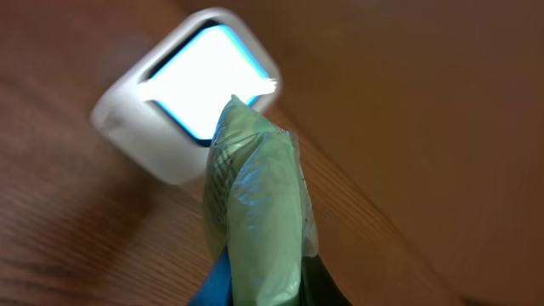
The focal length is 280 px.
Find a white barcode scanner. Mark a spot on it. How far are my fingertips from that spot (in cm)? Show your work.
Where the fingertips would meet: at (269, 252), depth: about 9.5 cm
White barcode scanner: at (155, 114), depth: about 19.7 cm
Ahead = object depth - fingertip depth = 19.7 - 9.5 = 10.2 cm
Right of the fingertips: about -8.1 cm
Down from the fingertips: about -6.1 cm
Distance = sqrt(ahead^2 + right^2 + down^2) = sqrt(10.2^2 + (-8.1)^2 + (-6.1)^2) = 14.4 cm
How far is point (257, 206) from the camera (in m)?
0.074
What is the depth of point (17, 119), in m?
0.199
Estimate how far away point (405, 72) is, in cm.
26.0
